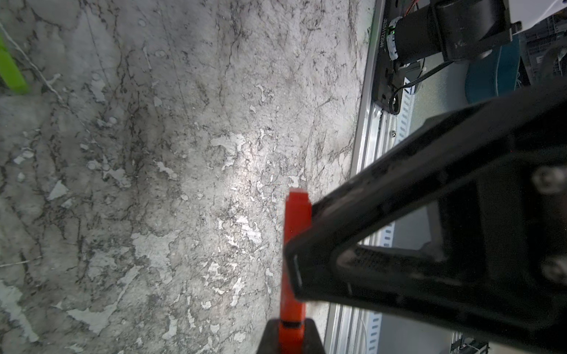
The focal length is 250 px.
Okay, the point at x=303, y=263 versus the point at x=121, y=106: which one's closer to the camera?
Closer: the point at x=303, y=263
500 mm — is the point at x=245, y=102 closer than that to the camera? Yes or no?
yes
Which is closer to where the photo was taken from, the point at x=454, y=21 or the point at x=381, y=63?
The point at x=454, y=21, I think.
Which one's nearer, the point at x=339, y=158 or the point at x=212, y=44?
the point at x=212, y=44
